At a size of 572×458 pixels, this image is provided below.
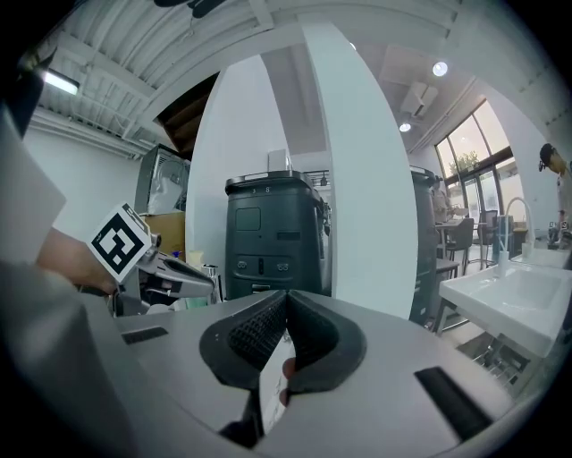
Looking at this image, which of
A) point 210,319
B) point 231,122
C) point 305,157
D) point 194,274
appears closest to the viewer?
point 210,319

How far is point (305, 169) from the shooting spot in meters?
6.205

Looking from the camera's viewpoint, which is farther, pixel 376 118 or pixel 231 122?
pixel 231 122

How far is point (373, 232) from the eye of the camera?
0.930 feet

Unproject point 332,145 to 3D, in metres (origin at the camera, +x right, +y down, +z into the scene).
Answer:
(0.120, -0.209, 0.313)

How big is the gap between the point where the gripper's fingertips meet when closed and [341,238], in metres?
0.240

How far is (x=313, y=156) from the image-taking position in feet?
19.038

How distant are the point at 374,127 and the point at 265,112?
7.430 feet

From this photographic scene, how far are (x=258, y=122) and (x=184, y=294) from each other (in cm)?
207.4

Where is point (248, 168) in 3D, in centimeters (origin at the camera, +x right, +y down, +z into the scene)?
(-40.6, -60.8, 135.5)

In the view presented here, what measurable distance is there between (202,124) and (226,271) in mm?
1070

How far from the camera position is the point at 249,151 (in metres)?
1.371

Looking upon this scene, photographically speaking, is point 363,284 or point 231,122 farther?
point 231,122

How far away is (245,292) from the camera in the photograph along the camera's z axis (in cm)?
69.3

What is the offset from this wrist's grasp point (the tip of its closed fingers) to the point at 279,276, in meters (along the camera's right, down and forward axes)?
(-0.031, 0.209, 0.555)

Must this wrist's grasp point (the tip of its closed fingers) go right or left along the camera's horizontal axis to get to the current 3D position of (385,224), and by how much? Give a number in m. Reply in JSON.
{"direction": "right", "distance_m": 0.239}

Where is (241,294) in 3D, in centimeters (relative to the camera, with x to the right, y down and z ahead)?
(-25.7, 39.6, 70.0)

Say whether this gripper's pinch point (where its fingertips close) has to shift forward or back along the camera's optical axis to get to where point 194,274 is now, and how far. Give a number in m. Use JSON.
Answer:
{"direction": "forward", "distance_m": 0.098}

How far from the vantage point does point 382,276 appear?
0.273 meters

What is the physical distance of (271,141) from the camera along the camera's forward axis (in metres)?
2.066

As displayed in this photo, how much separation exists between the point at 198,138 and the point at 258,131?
1.061 meters

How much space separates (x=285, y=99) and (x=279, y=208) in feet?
15.779

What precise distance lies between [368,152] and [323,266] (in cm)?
72.2

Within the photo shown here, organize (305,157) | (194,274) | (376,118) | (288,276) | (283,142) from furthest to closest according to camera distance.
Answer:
(305,157) → (283,142) → (288,276) → (376,118) → (194,274)

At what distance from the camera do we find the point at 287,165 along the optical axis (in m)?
1.883

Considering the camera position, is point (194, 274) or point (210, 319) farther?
point (194, 274)

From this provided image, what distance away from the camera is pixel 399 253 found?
26.4 centimetres
